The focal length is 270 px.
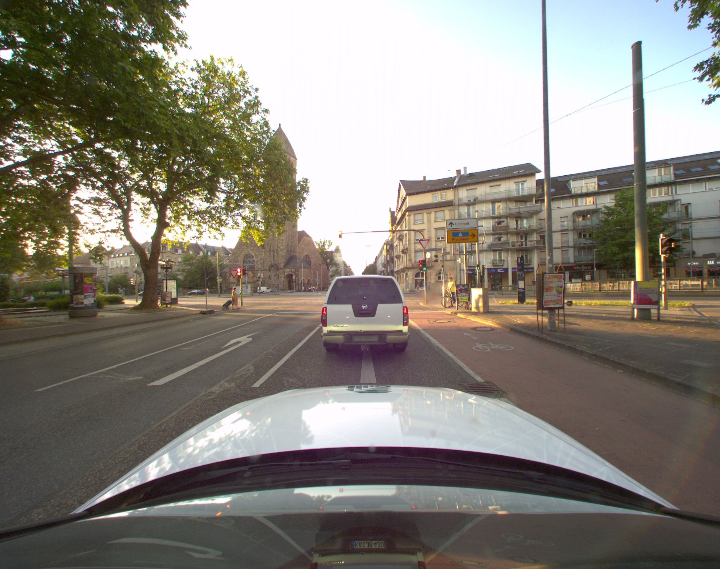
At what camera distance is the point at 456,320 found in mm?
10382

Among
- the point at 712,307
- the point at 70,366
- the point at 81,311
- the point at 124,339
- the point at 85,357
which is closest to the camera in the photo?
the point at 70,366

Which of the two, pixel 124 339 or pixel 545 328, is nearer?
pixel 545 328

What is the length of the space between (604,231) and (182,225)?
51.3 meters

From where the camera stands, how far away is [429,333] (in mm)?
8225

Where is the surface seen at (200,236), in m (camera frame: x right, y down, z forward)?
(-16.02, -4.43, 26.25)

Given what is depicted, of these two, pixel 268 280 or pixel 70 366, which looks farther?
pixel 268 280

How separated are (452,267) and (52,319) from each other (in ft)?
154

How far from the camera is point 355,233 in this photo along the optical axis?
2175 centimetres

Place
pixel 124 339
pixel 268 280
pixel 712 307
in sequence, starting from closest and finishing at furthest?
pixel 124 339 < pixel 712 307 < pixel 268 280

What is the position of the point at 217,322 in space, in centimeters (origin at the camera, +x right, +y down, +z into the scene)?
(-684, 182, 1251)

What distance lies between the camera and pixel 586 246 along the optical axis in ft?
143

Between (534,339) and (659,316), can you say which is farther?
(659,316)

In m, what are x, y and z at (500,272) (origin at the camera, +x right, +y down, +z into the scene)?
(24.53, -1.93, 48.69)

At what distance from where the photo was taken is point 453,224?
1320 centimetres

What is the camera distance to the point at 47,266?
40.1 meters

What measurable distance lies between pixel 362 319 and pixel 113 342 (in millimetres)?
8749

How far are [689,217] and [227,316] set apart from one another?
2394 inches

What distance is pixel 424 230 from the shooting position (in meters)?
50.3

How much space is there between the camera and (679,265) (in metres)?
39.3

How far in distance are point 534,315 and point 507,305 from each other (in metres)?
5.64

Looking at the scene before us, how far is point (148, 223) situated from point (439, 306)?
2811cm

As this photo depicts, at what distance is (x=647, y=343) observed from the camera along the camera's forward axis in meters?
5.54
